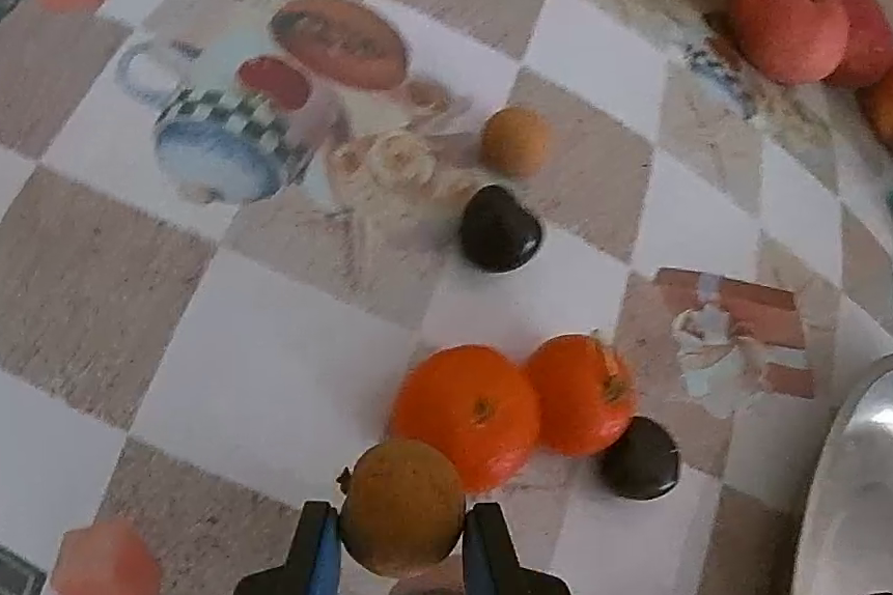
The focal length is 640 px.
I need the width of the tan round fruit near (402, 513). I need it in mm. 22 millimetres
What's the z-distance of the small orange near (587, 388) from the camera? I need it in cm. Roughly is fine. 18 centimetres
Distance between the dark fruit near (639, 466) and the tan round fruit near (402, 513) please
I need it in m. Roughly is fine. 0.11 metres
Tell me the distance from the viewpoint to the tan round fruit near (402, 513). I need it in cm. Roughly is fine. 11 centimetres
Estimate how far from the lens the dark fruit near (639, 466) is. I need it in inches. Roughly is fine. 8 inches
